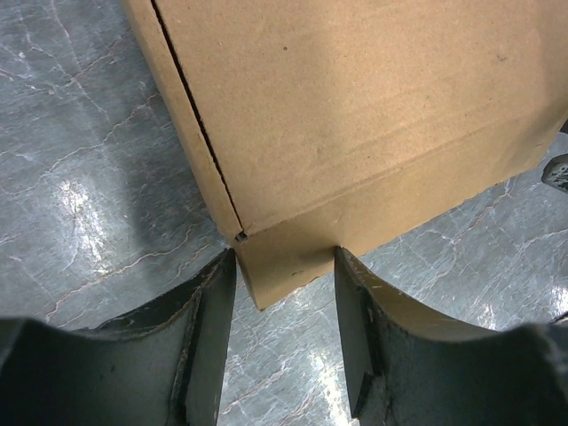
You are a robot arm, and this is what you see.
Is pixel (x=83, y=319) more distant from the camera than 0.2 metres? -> Nope
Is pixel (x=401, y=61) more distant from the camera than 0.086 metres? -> Yep
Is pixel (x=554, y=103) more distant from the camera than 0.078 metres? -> Yep
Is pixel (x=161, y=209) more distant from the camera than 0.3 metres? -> Nope
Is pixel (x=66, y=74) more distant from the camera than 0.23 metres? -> Nope
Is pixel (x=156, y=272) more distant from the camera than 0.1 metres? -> Yep
